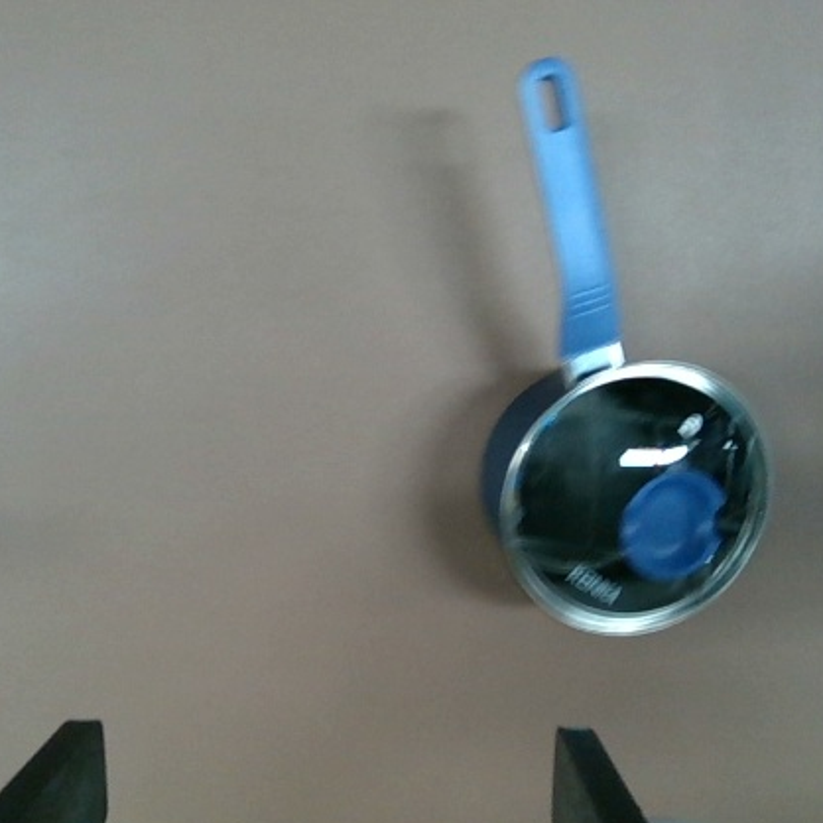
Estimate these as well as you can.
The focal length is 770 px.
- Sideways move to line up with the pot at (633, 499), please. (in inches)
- That's 6.0 in to the right.
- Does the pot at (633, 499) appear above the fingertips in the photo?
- Yes.
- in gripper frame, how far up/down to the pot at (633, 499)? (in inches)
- You'd move 1.1 in up.
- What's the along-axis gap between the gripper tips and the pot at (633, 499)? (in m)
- The pot at (633, 499): 0.265 m.
